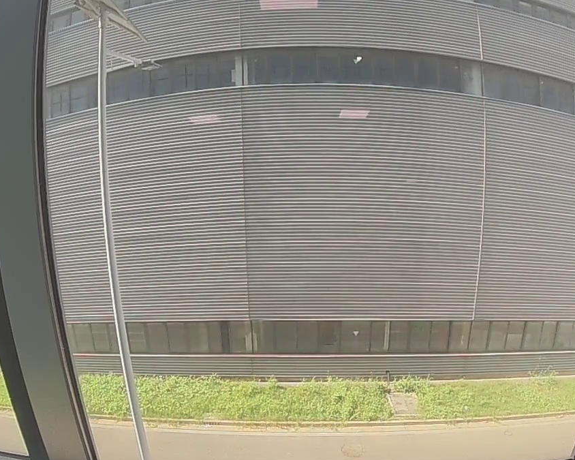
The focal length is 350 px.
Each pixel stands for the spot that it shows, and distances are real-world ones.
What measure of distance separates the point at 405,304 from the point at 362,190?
0.589 ft

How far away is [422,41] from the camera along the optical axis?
20.85 inches

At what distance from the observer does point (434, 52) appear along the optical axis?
51.8 centimetres

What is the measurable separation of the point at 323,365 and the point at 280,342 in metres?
0.080

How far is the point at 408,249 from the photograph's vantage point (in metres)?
0.510

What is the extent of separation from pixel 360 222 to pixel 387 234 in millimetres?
42

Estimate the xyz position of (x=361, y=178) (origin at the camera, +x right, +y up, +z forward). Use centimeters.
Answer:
(10.3, 7.4, 51.3)

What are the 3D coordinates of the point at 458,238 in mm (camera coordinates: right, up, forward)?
(252, -3, 508)

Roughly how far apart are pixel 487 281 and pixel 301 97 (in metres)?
0.385

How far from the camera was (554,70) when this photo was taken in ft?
1.713

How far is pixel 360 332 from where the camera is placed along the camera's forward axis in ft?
1.739

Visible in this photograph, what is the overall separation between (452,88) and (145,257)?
0.525 m

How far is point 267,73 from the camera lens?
523mm

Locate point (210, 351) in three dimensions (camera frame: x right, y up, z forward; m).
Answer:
(-0.124, -0.191, 0.537)

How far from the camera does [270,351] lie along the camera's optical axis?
21.20 inches

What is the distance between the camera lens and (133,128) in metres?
0.522

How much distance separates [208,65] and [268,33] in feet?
0.332

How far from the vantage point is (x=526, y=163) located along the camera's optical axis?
20.21 inches
